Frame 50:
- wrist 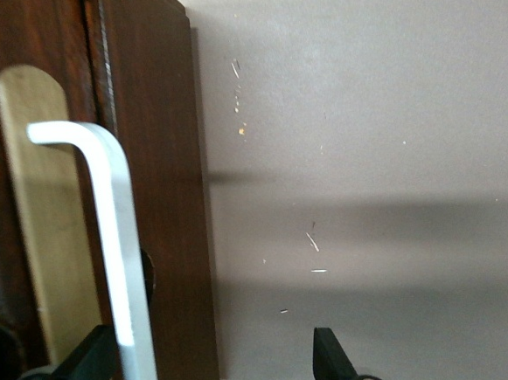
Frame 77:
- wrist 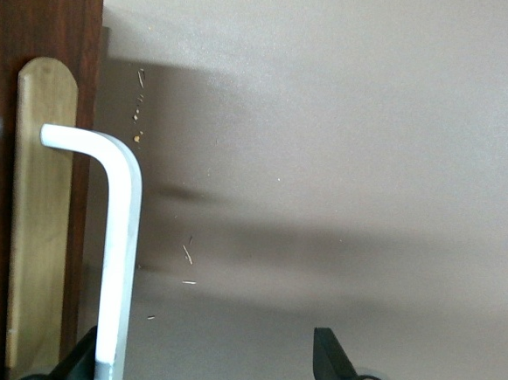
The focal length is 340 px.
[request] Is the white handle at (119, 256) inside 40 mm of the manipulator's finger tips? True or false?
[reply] false
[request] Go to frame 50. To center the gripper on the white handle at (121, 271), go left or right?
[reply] left
